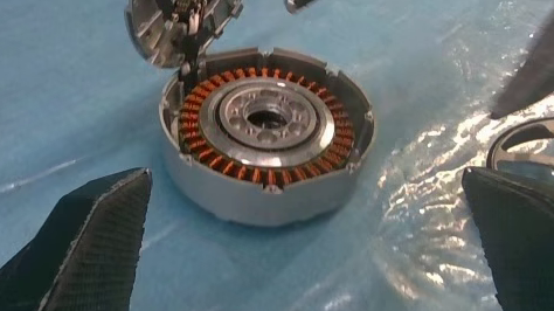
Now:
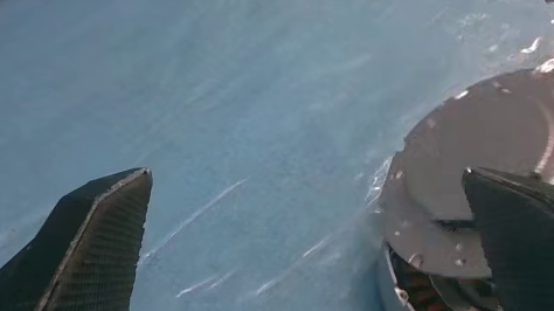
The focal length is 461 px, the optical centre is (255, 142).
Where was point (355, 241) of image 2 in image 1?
[369, 281]
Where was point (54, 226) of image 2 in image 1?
on the gripper
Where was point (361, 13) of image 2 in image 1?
[369, 17]
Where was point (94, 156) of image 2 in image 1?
[43, 140]
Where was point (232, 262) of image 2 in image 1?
[212, 296]
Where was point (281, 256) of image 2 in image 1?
[275, 293]
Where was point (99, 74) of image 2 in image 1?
[62, 45]
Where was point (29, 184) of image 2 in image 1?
out of view
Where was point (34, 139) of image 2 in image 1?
out of view
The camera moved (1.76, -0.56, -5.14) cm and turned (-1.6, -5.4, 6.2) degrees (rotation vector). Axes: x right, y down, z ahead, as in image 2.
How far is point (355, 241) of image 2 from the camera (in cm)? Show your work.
Same point in image 1: (369, 281)
Lens distortion: small
Without the rotation = (369, 281) rotated by (1.6, 5.4, -6.2) degrees = (429, 255)
Disparity in x = 429 - 355 = 74 px
Pixels from centre = 429 - 255 = 174 px
Depth = (focal length · move right - pixels from centre · move ahead) / disparity = (461 · 1.76 - 174 · (-5.14)) / 74 = (811.36 - (-894.36)) / 74 = 1705.72 / 74 = 23.1 cm
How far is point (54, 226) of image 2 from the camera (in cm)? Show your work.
Same point in image 1: it moves with the camera, so can't triangulate
Estimated depth ≈ 7.3 cm
